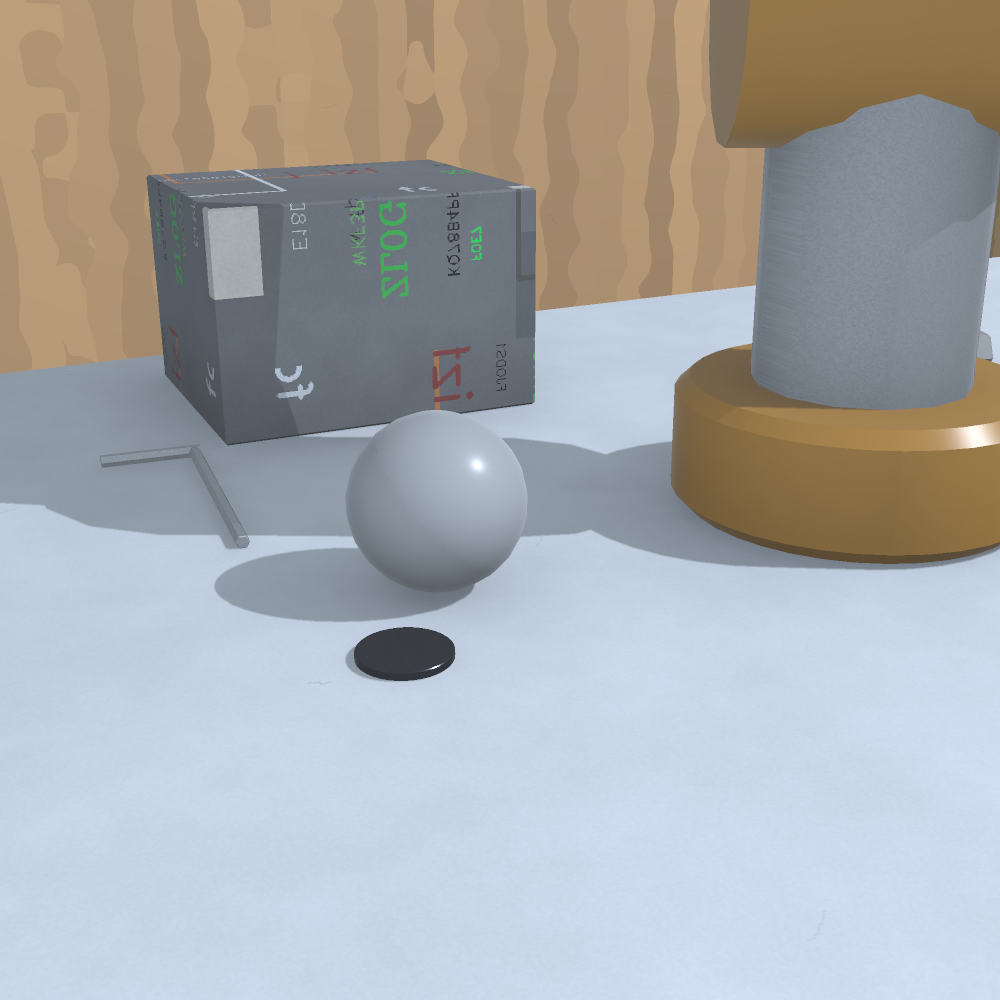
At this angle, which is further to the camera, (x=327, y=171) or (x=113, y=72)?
(x=113, y=72)

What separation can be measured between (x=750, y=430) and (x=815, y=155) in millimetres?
68

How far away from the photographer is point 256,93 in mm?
850

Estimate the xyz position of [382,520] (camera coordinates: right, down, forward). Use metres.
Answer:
(-0.026, 0.005, 0.298)

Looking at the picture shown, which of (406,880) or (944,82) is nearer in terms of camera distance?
(406,880)

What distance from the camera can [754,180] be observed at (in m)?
1.05

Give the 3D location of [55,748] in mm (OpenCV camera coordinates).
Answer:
(-84, 47, 253)

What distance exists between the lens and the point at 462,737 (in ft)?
0.84

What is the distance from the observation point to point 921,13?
0.974 ft

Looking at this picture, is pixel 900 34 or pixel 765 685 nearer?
pixel 765 685

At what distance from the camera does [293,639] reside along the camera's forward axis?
0.970 feet

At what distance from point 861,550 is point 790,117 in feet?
0.35

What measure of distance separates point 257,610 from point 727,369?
0.491 feet

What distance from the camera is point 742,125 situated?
0.32 m

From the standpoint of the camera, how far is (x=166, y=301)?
0.48 metres

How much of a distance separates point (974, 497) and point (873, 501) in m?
0.03

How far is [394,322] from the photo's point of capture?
1.422ft
